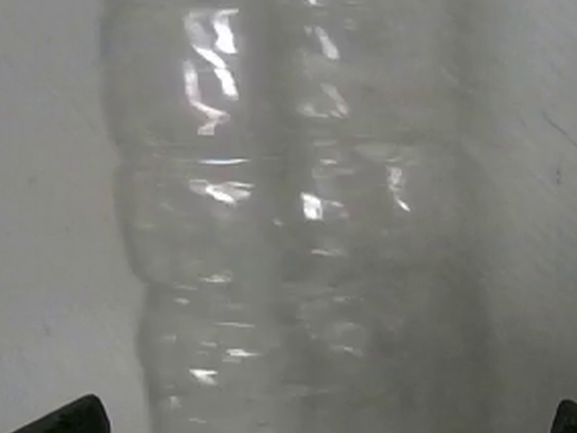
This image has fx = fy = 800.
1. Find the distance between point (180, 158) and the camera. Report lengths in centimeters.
About 23.4 cm.
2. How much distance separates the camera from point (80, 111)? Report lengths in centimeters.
About 26.2 cm.
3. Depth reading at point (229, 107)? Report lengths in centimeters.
About 21.8 cm.
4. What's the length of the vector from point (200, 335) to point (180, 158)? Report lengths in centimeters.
About 5.3 cm.
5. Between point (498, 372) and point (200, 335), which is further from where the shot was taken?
Point (200, 335).
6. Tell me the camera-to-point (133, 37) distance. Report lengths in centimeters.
About 23.9 cm.
